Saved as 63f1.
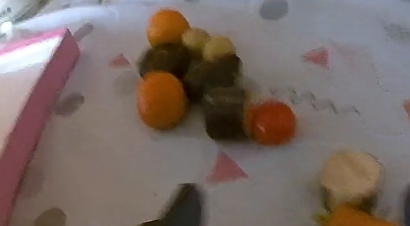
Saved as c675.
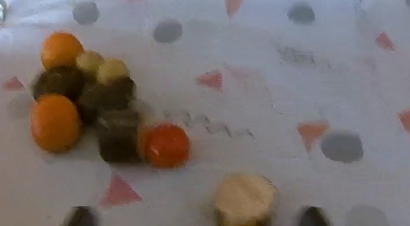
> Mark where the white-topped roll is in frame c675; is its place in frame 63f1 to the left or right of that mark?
right
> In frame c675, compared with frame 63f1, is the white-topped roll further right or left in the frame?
left
